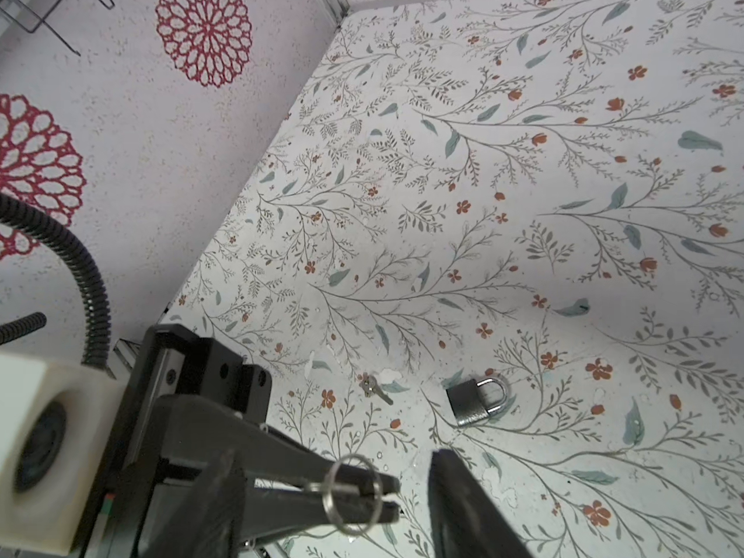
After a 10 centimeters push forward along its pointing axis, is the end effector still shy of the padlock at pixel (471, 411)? Yes.
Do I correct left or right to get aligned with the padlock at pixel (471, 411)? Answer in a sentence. To reach the padlock at pixel (471, 411), the hand has to go right.
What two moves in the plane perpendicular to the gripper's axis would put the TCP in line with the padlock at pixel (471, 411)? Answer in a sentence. The in-plane displacement from the gripper axis to the padlock at pixel (471, 411) amounts to 11.8 centimeters right and 18.2 centimeters down.
